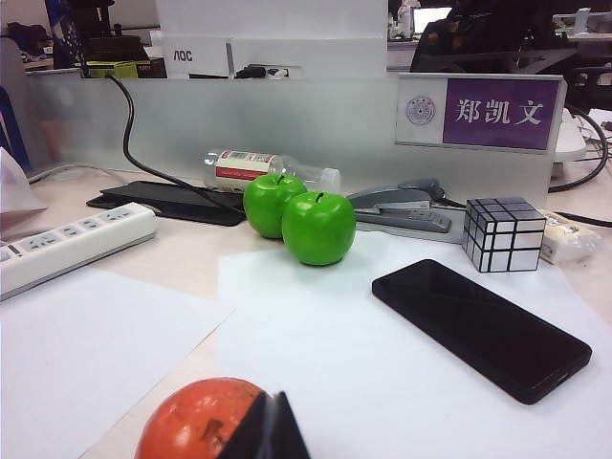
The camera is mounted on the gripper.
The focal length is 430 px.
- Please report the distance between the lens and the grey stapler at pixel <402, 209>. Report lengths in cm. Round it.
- 54 cm
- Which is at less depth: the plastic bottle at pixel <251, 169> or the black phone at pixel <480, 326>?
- The black phone
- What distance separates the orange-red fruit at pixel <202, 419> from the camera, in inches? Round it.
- 8 in
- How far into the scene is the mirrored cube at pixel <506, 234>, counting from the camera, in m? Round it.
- 0.42 m
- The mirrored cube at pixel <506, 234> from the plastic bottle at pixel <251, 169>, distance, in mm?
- 351 mm
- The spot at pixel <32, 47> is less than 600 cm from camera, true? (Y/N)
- Y
